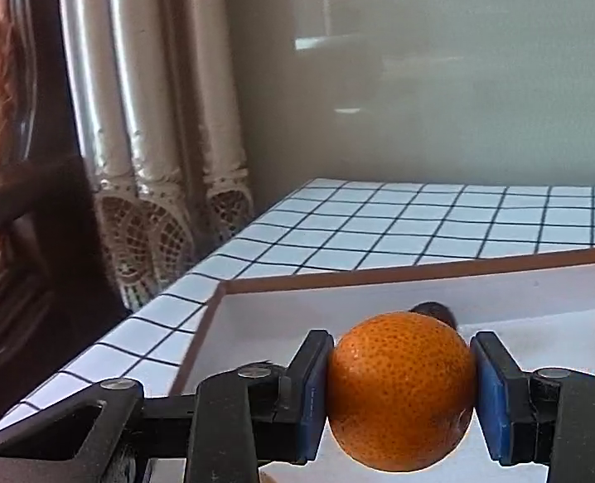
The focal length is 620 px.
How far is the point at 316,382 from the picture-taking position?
121 millimetres

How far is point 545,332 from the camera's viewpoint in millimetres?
380

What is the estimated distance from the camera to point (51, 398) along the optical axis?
383 mm

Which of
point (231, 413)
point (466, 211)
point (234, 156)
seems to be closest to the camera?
point (231, 413)

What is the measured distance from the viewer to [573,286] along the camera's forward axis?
38.8 centimetres

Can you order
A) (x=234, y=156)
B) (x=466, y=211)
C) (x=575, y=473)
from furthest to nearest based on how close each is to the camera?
(x=234, y=156) > (x=466, y=211) > (x=575, y=473)

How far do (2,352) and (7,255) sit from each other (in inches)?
5.51

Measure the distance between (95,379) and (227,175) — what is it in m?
0.409

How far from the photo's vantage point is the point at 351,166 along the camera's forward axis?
30.53 inches

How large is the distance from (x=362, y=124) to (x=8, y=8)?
1.734 ft

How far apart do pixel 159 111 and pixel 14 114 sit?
249 mm

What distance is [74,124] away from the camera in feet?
2.622

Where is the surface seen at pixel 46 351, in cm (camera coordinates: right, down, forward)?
(-34.8, 15.3, 79.6)

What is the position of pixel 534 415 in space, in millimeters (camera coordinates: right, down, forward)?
(40, 31, 98)

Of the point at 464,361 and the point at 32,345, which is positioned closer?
the point at 464,361

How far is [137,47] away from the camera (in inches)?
26.64

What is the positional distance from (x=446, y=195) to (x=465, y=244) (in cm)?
13.1

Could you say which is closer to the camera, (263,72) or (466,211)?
(466,211)

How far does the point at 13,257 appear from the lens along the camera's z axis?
2.651ft

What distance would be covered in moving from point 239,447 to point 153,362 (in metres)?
0.354

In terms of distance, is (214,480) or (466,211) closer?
(214,480)

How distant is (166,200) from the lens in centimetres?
73.6

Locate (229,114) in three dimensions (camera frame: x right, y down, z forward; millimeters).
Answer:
(-86, -154, 750)
